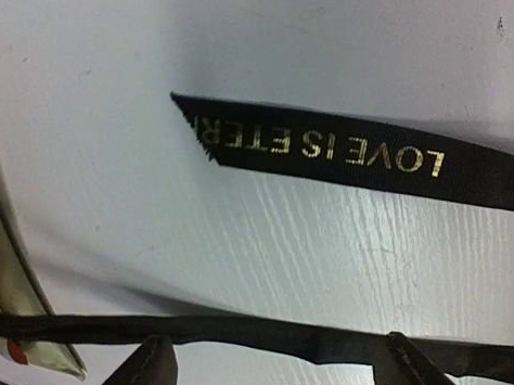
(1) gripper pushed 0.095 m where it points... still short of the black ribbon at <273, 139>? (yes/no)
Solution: no
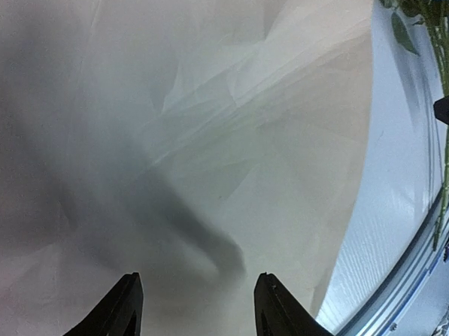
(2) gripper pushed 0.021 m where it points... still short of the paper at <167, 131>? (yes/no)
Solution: yes
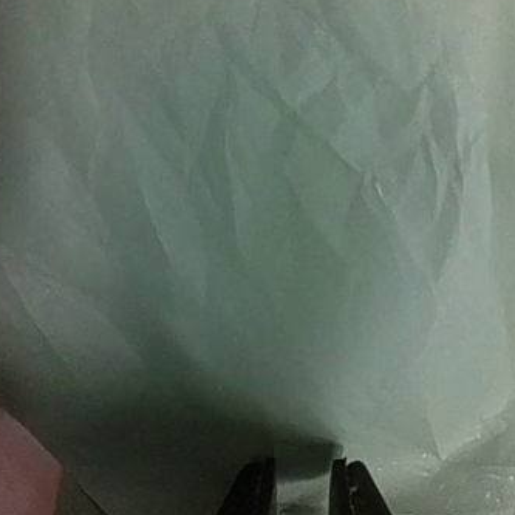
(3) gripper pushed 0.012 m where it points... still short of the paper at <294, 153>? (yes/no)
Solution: yes
